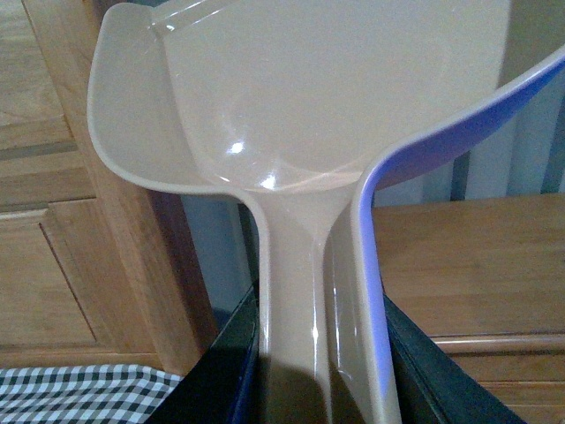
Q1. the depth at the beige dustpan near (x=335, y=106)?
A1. 17.7 cm.

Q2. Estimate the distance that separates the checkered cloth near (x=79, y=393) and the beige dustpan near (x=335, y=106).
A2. 49.6 cm.

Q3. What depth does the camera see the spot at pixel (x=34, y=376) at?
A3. 47.6 cm.

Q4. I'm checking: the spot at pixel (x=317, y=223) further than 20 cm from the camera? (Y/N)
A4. N.

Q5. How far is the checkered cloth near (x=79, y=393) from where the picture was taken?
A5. 45.7 cm.

